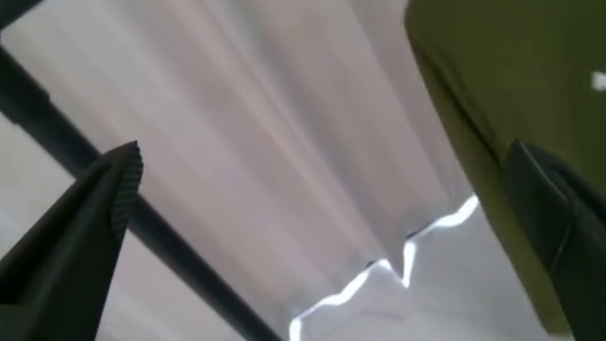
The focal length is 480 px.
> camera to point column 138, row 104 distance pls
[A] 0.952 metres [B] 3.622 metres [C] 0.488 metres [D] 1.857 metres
[A]
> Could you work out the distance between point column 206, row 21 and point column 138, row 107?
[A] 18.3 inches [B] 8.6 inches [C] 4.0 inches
[B]
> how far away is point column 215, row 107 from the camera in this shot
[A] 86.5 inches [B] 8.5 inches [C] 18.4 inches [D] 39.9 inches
[D]
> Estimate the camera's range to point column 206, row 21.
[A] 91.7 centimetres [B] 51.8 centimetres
[A]
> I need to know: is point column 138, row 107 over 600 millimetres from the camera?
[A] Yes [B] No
[A]
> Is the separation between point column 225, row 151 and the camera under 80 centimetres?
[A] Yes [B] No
[B]
